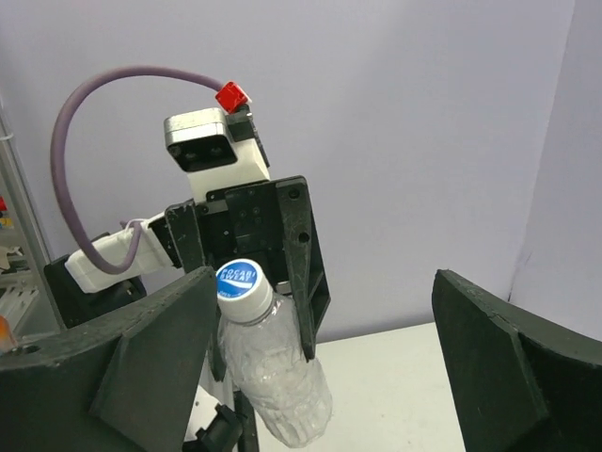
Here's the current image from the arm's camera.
(1) On which side, left or right, of the fingers is the blue label near (239, 272)?
Solution: In this image, the blue label near (239, 272) sits on the gripper's left.
(2) Ignoring left-right and up-down, how far ahead of the fingers along the gripper's axis is the blue label near (239, 272), in centimetres?
Solution: The remaining forward travel before the fingers are even with the blue label near (239, 272) is 4.5 centimetres.
